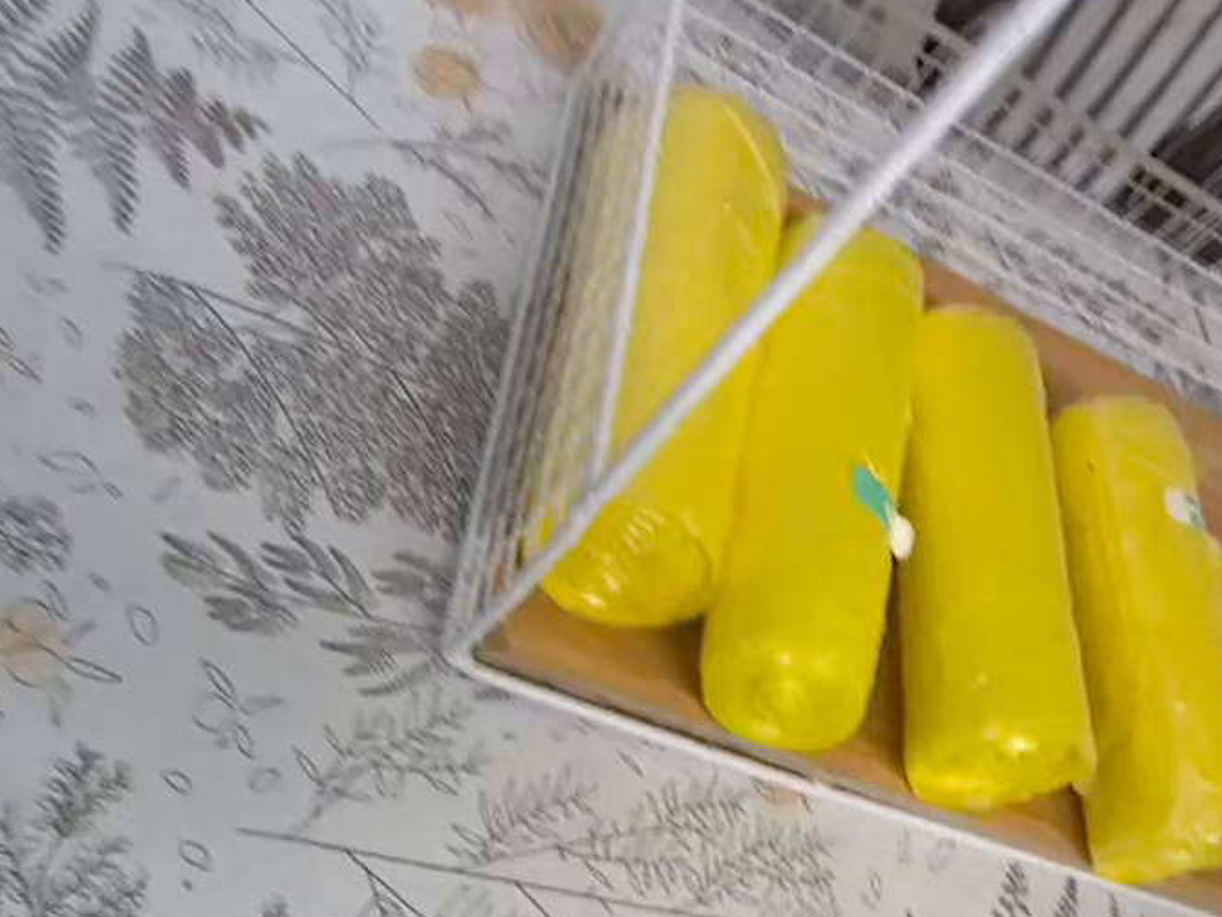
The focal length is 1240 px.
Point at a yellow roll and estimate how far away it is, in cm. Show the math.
Position in the image: (1191, 780)
Edges: (1093, 399), (1197, 871)
Size in pixels = sqrt((1197 - 1093)**2 + (871 - 399)**2) = 483 px
Actual size ~ 13.4 cm
Distance from the camera = focal length * actual size / size in pixels = 1240 * 13.4 / 483 = 34.4 cm
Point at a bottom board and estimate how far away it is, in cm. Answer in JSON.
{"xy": [630, 672], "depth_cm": 31.5}
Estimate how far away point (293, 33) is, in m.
0.354
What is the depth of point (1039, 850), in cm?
36.5
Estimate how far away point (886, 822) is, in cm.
35.2
